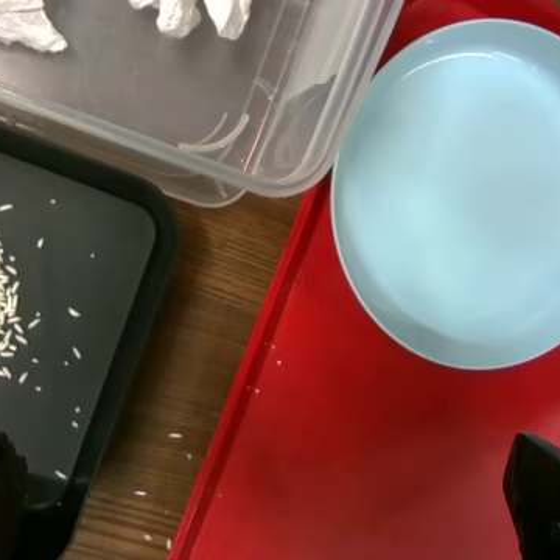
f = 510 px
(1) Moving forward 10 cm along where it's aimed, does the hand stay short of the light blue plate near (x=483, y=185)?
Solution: Yep
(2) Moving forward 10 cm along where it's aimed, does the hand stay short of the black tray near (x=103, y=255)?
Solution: Yep
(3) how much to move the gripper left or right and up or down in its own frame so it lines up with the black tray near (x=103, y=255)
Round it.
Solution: Aligning the claw with the black tray near (x=103, y=255) in gripper coordinates takes 8 cm to the left and 3 cm down.
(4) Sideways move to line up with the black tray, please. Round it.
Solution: Measured left/right from the fingertips, the black tray sits 8 cm to the left.
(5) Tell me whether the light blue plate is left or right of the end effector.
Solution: In the photo, the light blue plate is found to the right of the gripper.
